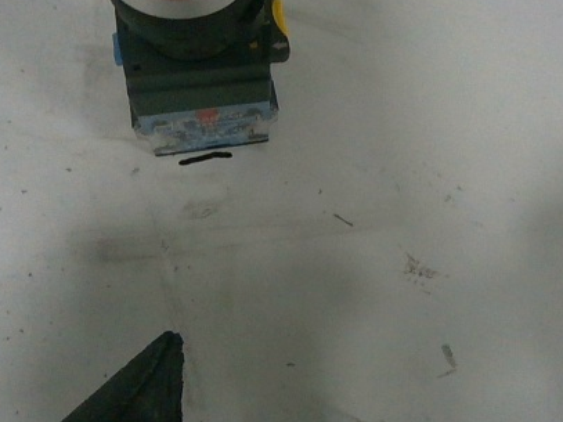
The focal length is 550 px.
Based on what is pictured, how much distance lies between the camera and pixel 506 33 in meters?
0.176

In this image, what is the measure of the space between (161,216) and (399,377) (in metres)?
0.077

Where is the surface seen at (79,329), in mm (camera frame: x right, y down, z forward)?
(-50, 30, 145)

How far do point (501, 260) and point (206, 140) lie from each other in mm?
90

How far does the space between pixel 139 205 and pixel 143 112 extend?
0.103ft

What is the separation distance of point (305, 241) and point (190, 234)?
0.102 ft

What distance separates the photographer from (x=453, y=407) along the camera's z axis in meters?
0.142

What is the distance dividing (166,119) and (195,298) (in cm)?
4.7

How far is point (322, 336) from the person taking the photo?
0.479 feet

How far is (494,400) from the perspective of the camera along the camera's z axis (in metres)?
0.142

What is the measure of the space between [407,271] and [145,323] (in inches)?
2.79

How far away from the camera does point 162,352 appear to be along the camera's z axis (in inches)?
3.70

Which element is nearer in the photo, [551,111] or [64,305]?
[64,305]

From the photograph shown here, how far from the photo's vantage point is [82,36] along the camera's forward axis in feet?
0.553

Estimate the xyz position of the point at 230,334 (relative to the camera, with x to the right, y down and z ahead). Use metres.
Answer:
(-0.013, 0.032, 0.146)

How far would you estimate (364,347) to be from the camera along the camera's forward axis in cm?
14.5

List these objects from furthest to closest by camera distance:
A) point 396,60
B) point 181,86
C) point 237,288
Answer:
point 396,60, point 237,288, point 181,86

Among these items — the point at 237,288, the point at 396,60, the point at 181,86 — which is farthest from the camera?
the point at 396,60

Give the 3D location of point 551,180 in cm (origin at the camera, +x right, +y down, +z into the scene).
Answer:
(8.3, -0.9, 16.2)

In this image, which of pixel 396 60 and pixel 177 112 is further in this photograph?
pixel 396 60

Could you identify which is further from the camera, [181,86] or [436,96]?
[436,96]

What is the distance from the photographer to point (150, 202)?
0.155 m

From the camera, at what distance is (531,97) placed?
0.170m
